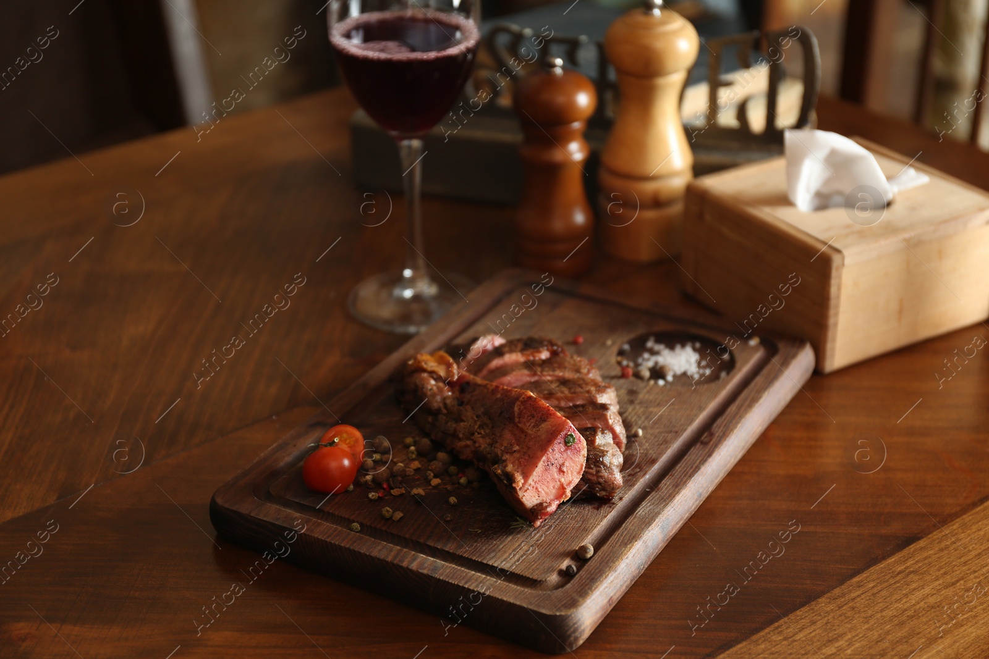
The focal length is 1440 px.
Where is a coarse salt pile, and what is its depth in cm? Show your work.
Position in the image: (675, 360)
Endpoints: (642, 352), (713, 369)
Size in pixels = √((713 − 642)² + (369 − 352)²) = 73 px
Physical size ≈ 4.8 cm
Distance from the camera = focal length × physical size ÷ size in pixels = 1440 × 4.8 ÷ 73 = 94.7 cm
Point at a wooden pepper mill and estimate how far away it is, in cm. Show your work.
Position in the image: (554, 170)
Endpoints: (554, 57), (554, 273)
Size in pixels = 273 − 57 = 216 px
Physical size ≈ 15.6 cm
Distance from the camera = focal length × physical size ÷ size in pixels = 1440 × 15.6 ÷ 216 = 104.0 cm
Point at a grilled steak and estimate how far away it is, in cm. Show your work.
Position in the image: (497, 433)
Endpoints: (403, 365), (572, 486)
Size in pixels = √((572 − 403)² + (486 − 365)²) = 208 px
Physical size ≈ 12.2 cm
Distance from the camera = focal length × physical size ÷ size in pixels = 1440 × 12.2 ÷ 208 = 84.5 cm
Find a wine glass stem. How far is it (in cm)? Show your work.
Position in the image: (413, 214)
Endpoints: (408, 138), (416, 291)
Size in pixels = √((416 − 408)² + (291 − 138)²) = 153 px
Physical size ≈ 11.0 cm
Distance from the camera = focal length × physical size ÷ size in pixels = 1440 × 11.0 ÷ 153 = 103.5 cm
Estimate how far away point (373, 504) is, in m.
0.837
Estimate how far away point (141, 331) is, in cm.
102.4
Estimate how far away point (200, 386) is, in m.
0.965
